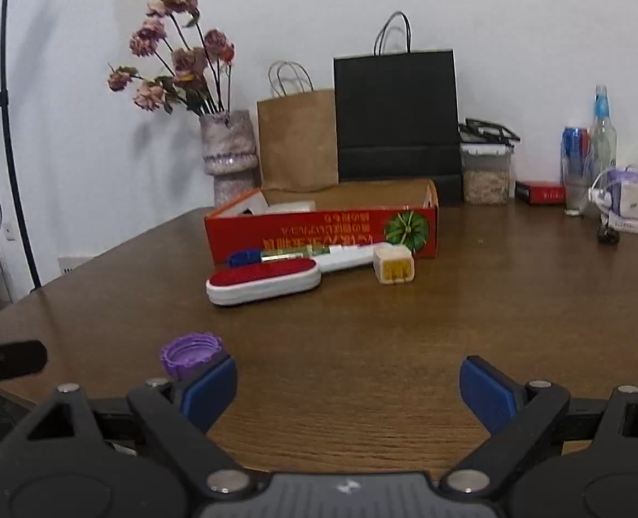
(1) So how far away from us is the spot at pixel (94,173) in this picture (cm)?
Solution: 122.7 centimeters
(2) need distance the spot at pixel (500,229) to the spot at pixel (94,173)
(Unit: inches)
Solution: 49.2 inches
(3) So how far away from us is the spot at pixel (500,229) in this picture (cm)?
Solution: 62.2 centimeters
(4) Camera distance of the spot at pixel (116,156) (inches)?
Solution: 46.3 inches
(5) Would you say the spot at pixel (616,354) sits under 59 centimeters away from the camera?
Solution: Yes
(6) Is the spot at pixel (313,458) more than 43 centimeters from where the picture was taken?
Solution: No
